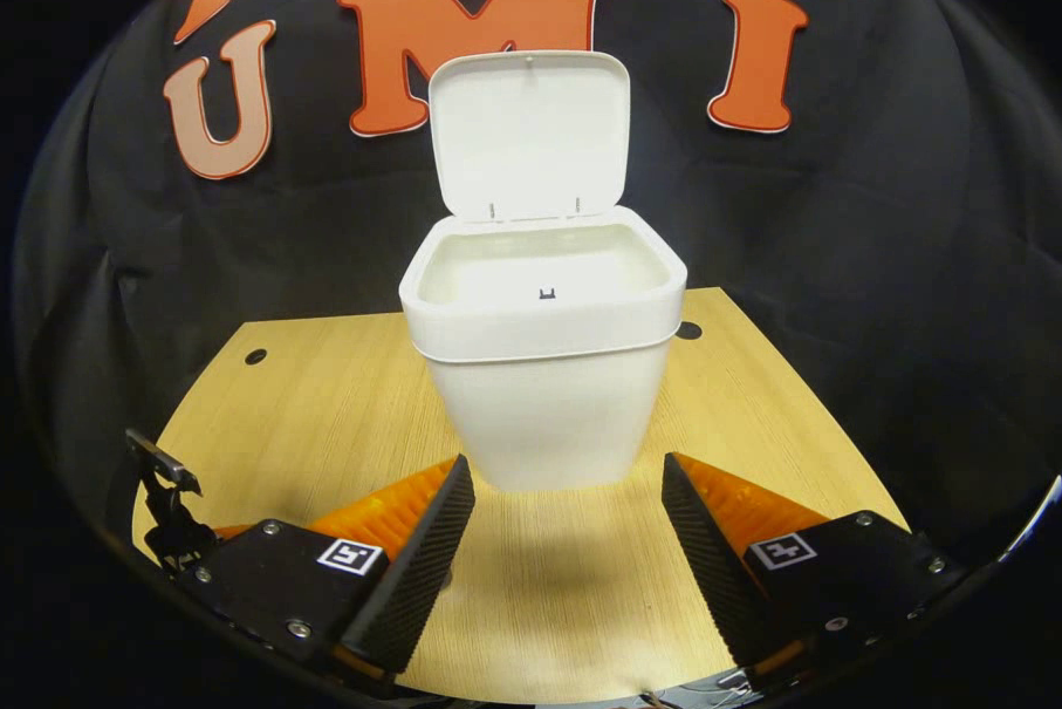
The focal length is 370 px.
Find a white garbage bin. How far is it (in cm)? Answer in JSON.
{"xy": [545, 386], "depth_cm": 26.1}
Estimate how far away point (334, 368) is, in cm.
55.4
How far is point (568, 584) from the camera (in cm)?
26.9
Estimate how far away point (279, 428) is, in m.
0.424
